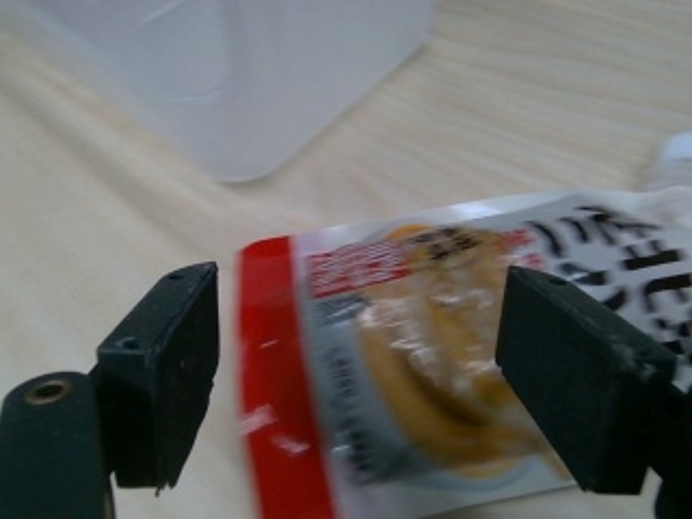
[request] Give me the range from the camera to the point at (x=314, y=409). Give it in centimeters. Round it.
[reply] About 12 cm.
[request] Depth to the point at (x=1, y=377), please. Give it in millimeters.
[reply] It's roughly 148 mm from the lens.
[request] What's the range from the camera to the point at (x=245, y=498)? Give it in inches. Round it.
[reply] The depth is 5 in.
